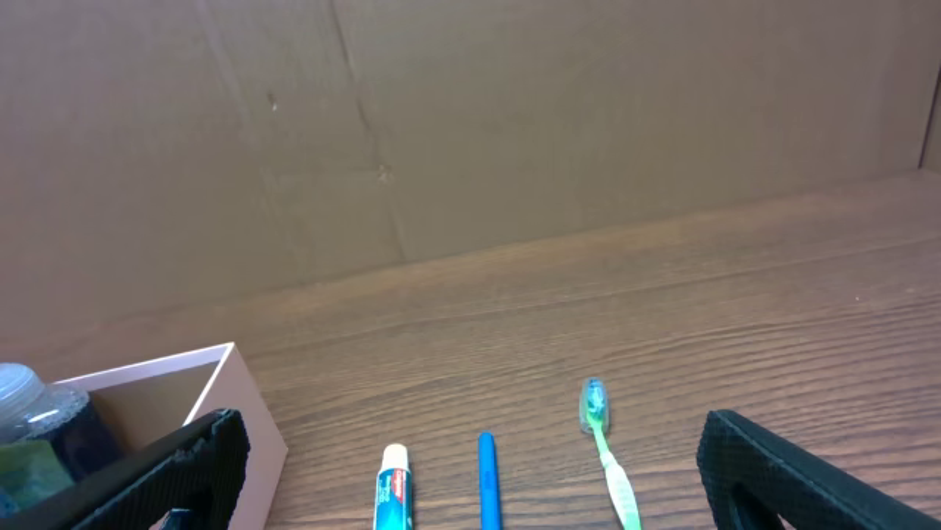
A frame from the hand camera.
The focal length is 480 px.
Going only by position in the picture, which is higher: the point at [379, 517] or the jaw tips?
The jaw tips

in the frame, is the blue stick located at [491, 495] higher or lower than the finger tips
Lower

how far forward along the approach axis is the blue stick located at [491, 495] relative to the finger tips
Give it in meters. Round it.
0.13m

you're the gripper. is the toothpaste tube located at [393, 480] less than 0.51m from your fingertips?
Yes

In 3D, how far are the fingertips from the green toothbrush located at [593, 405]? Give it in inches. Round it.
10in

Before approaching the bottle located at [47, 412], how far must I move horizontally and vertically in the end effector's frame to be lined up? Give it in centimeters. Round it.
26cm to the left; 14cm down

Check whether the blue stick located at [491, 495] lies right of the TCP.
Yes

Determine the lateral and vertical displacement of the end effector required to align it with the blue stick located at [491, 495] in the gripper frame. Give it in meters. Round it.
0.01m to the right; 0.17m down

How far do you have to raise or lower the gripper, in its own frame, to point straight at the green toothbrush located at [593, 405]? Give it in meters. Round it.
0.15m down

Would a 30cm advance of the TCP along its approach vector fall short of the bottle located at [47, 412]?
No

